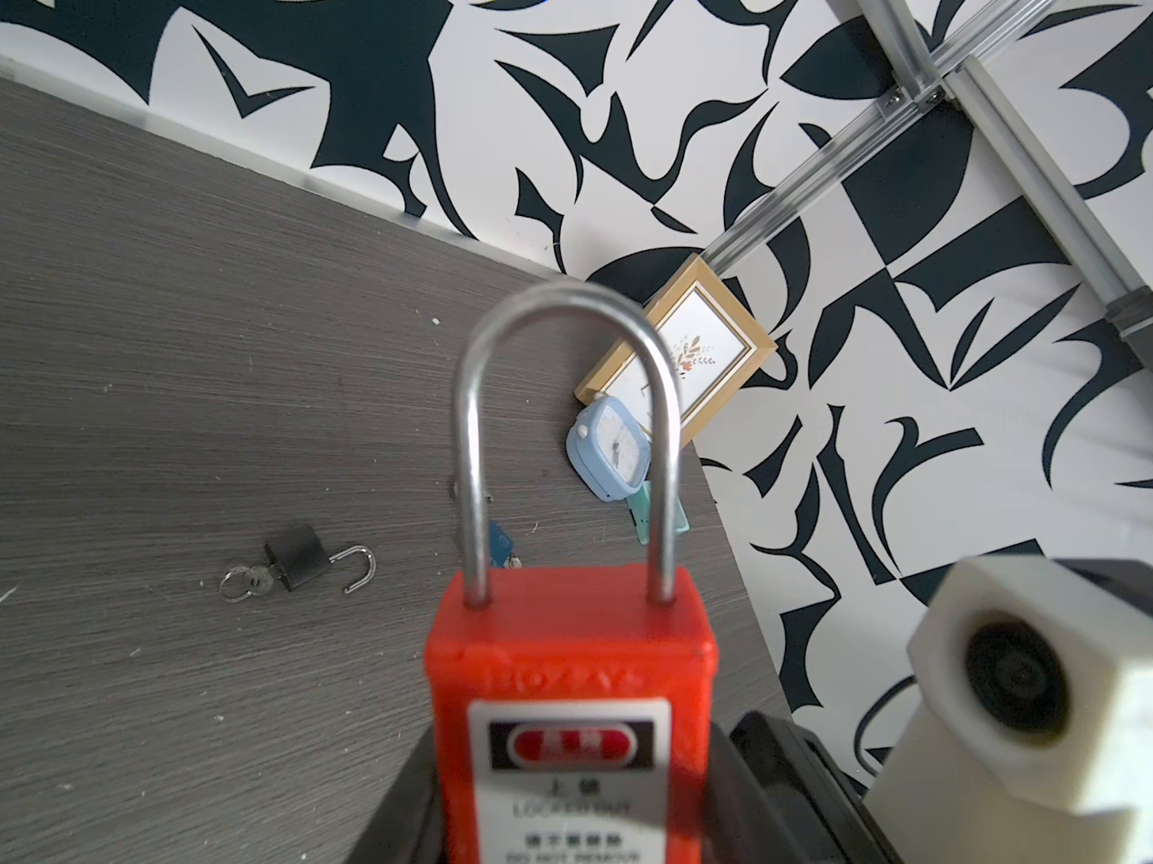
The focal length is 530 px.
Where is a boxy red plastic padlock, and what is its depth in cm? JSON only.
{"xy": [568, 657], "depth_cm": 6.9}
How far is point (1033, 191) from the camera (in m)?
0.537
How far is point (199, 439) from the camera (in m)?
0.339
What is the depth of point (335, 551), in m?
0.366
